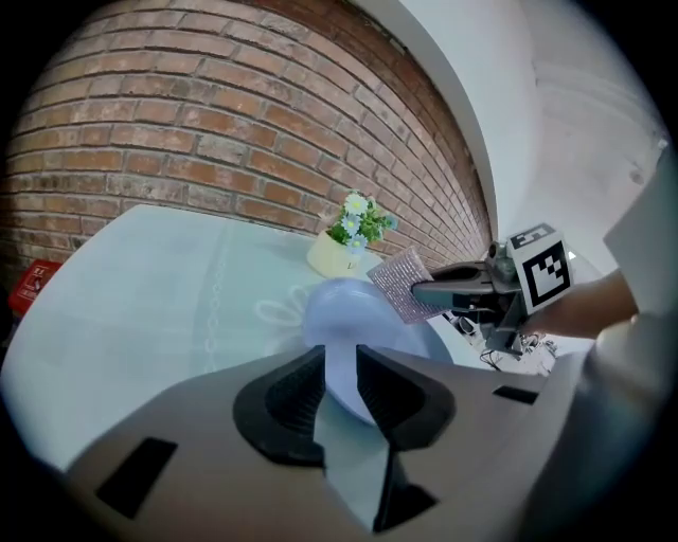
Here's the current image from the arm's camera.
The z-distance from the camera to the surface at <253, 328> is 160 millimetres.
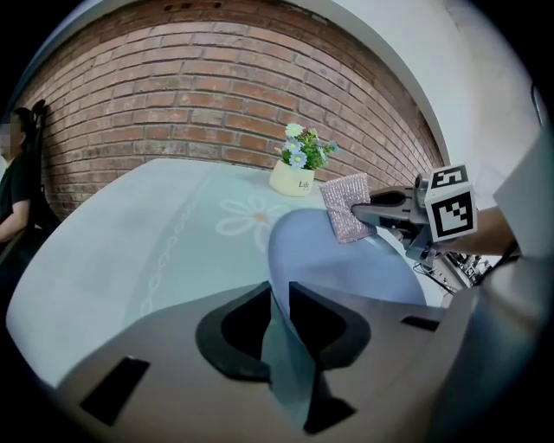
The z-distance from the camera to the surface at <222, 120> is 360 millimetres.
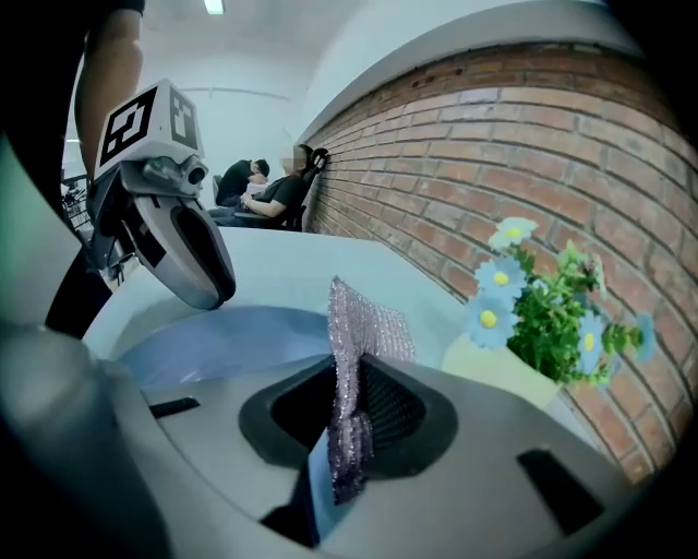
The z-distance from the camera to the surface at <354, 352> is 99 millimetres.
